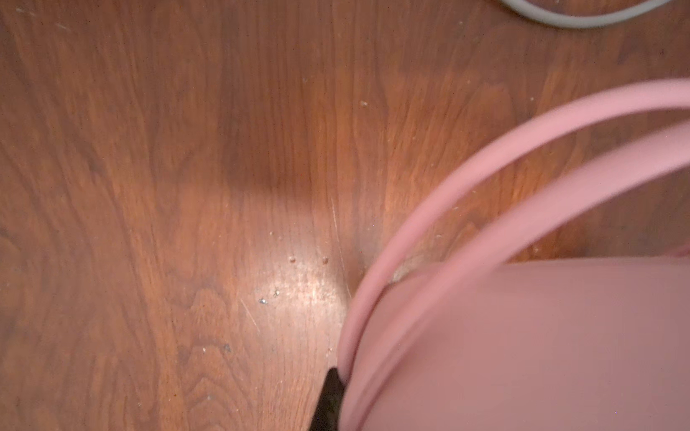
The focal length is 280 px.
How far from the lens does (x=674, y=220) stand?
0.160m

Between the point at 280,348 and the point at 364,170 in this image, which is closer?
the point at 364,170

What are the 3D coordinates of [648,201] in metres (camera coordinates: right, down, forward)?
(0.170, -0.007, 0.154)

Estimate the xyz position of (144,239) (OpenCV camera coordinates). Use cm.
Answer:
(-9.1, 1.0, 13.1)

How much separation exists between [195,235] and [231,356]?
7.0 centimetres

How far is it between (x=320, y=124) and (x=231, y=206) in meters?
0.053

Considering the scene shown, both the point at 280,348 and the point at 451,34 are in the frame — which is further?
the point at 280,348

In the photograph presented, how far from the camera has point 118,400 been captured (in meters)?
0.159

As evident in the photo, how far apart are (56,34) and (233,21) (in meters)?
0.062

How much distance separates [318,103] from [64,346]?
17.0 cm

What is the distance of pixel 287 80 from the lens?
0.115 m

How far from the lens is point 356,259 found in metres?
0.146

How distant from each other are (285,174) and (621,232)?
0.625 ft

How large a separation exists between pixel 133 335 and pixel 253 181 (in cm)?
10.1

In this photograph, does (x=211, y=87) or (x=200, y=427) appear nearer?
(x=211, y=87)

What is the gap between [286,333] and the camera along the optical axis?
0.157 m

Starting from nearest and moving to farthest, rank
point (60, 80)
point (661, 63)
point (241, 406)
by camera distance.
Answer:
1. point (60, 80)
2. point (661, 63)
3. point (241, 406)

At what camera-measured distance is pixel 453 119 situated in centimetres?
12.8

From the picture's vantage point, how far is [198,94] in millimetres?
114

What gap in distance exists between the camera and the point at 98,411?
0.160 metres

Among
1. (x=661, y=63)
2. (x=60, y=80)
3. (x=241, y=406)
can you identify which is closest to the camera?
(x=60, y=80)

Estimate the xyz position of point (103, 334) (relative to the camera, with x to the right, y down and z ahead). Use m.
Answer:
(-0.122, 0.056, 0.145)

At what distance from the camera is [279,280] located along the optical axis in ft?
0.477
